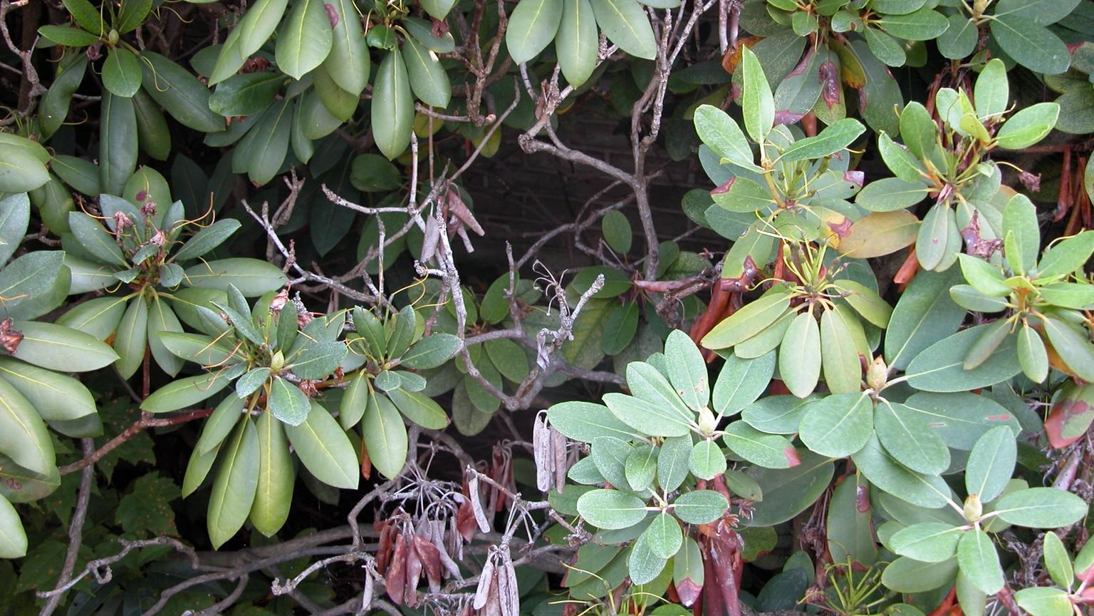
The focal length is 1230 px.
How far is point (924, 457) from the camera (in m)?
0.842
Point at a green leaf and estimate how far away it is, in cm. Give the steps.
Position in the image: (234, 485)
Edges: (218, 547), (249, 419)
Span in the image = √((249 − 218)² + (547 − 419)²) = 132 px
Real span ≈ 10.8 cm
Depth = focal length × real span ÷ span in the image = 1230 × 10.8 ÷ 132 = 100.6 cm
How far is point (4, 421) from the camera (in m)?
0.941
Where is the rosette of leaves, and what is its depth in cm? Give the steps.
Position in the image: (259, 409)
Edges: (257, 301), (263, 534)
Span in the image = √((263 − 257)² + (534 − 301)²) = 233 px
Real span ≈ 18.9 cm
Depth = focal length × real span ÷ span in the image = 1230 × 18.9 ÷ 233 = 99.8 cm
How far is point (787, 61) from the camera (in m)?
1.050
